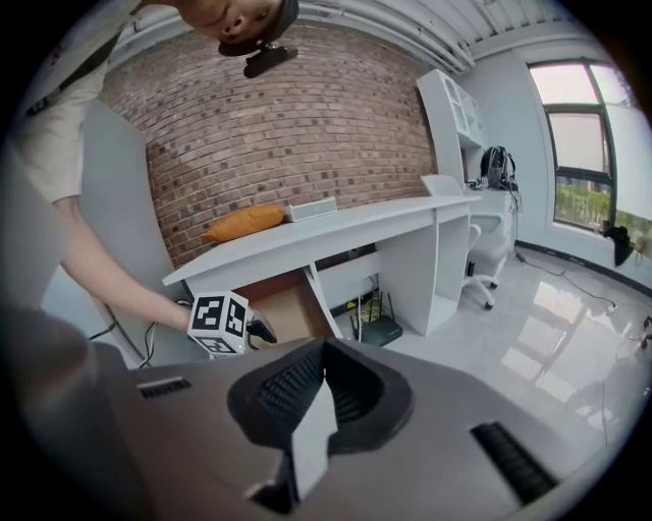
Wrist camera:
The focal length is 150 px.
If you measured from the camera, would the surface at 360,136 or the orange cushion near 243,221 be closer?
Answer: the orange cushion near 243,221
What is the true 3D distance from the orange cushion near 243,221 to the surface at 392,297, in millimetres?
Answer: 988 millimetres
Nearer to camera: the surface at 330,141, or the surface at 392,297?
Answer: the surface at 330,141
What distance is the surface at 384,242 from the camera at, in millimetres?
Answer: 878 millimetres
Find the distance between the surface at 419,167 and the camera. [millimetres]
Answer: 1109 millimetres
If I'm looking through this camera, how far away is the surface at 186,291, in millimetres?
Answer: 689 millimetres
